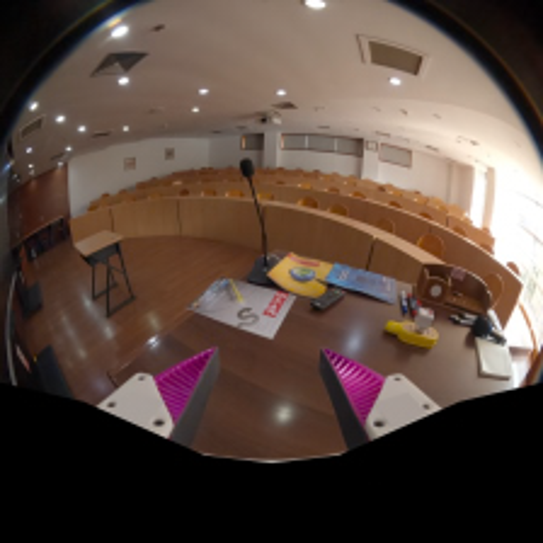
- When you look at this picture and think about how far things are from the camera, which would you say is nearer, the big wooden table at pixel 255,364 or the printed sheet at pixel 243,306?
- the big wooden table
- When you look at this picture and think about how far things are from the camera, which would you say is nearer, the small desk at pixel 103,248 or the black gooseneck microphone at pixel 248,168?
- the black gooseneck microphone
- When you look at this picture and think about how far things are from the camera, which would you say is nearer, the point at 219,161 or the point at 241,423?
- the point at 241,423
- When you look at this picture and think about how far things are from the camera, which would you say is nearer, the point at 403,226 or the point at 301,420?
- the point at 301,420
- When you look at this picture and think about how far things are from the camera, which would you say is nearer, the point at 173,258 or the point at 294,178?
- the point at 173,258
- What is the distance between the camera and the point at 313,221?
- about 8.2 ft
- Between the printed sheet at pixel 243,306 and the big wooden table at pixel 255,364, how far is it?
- about 0.7 ft
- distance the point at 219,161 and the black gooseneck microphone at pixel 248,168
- about 28.8 ft
